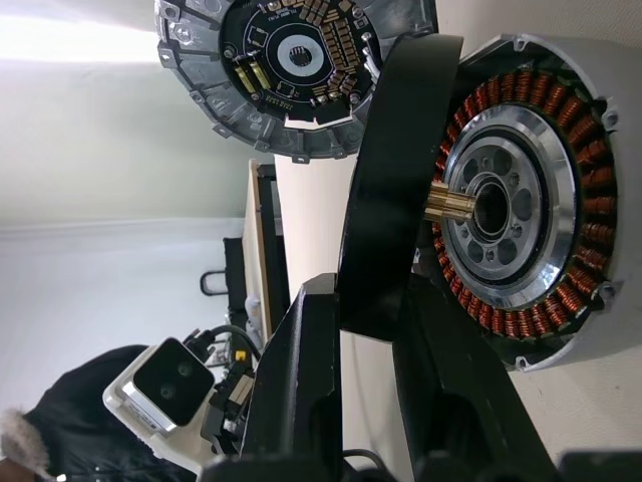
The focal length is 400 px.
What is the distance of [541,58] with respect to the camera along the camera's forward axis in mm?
97

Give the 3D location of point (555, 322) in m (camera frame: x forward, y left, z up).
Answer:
(0.099, -0.061, -0.021)

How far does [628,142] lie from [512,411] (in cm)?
5.7

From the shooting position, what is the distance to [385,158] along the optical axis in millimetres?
73

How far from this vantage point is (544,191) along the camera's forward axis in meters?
0.099

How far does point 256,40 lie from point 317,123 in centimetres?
3.8

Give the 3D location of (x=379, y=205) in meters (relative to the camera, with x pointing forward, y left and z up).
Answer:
(0.074, -0.012, 0.006)

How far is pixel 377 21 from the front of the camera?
0.388 ft

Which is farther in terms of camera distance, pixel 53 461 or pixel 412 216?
pixel 53 461

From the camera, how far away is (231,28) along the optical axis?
0.128m

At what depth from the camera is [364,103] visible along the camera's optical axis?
144mm

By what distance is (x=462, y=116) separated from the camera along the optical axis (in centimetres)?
13.0

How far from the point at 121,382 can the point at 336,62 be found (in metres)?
0.184

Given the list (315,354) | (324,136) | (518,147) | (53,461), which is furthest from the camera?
(53,461)

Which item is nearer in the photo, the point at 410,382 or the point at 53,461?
the point at 410,382

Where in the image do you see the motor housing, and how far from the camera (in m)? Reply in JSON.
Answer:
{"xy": [522, 192], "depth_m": 0.107}

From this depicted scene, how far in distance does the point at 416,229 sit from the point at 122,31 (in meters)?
1.246

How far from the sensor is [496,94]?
0.113 m
